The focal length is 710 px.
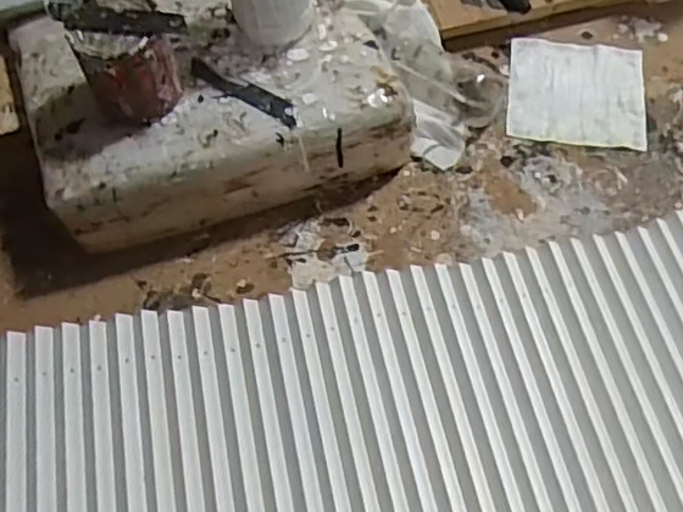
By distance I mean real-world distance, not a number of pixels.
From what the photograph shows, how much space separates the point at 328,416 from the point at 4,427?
195mm

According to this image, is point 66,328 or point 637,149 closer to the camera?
point 66,328

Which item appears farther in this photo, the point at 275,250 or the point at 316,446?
the point at 275,250

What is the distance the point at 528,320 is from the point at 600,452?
91 millimetres

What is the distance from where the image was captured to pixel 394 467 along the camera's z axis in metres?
0.41

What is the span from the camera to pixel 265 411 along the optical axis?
42.9 centimetres

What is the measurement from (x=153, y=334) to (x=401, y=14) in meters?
0.40

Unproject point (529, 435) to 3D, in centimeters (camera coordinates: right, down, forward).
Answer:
(11.2, 10.7, 41.7)

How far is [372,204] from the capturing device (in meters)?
0.62

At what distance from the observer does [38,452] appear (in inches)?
16.51

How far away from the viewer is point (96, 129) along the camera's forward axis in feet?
1.79

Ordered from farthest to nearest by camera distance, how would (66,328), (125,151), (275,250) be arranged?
1. (275,250)
2. (125,151)
3. (66,328)

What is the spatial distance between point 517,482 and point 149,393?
226 millimetres

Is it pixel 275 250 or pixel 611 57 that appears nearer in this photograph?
pixel 275 250

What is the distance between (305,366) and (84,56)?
0.26m

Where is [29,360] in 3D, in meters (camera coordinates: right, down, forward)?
(-0.197, 0.066, 0.451)

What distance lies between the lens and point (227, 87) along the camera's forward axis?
561mm

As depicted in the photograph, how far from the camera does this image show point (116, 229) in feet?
1.83

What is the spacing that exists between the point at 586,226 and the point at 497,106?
0.444 ft

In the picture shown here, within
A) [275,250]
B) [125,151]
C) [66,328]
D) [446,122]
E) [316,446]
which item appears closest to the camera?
[316,446]

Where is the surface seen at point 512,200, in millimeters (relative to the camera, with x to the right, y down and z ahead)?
(151, -49, 621)

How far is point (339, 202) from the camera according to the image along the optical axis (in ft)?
2.04

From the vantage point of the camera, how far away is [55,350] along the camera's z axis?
1.494ft
